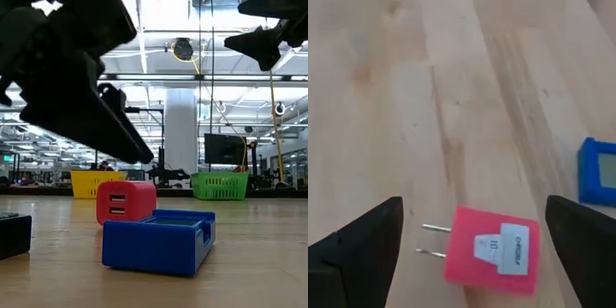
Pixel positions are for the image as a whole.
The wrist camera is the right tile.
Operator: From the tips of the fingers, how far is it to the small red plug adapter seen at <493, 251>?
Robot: About 1.0 in.
